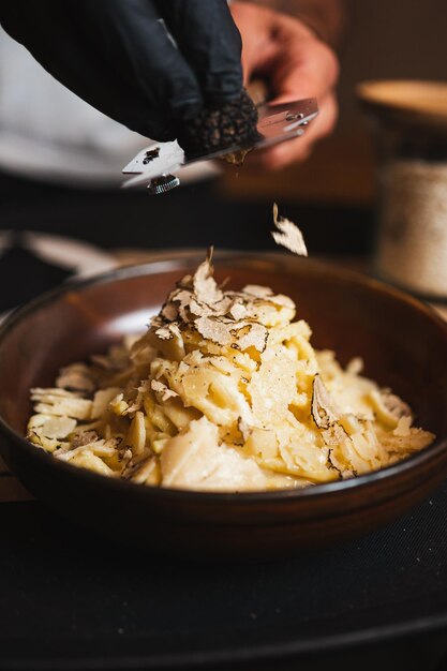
Q1. I'm about to grab the truffle shaving located at x=288, y=235. How wide is it (centimetres)? Roughly is fine.
A1. about 1 cm

Q2. Give the depth of the creamy pasta dish relative to the camera. (in centimetres) Roughly is fine.
A2. about 46 cm

Q3. How far is the truffle shaver located at x=174, y=155 away from the truffle shaving located at x=288, y=235 (centimetres)? Roughly is fine.
A3. about 8 cm

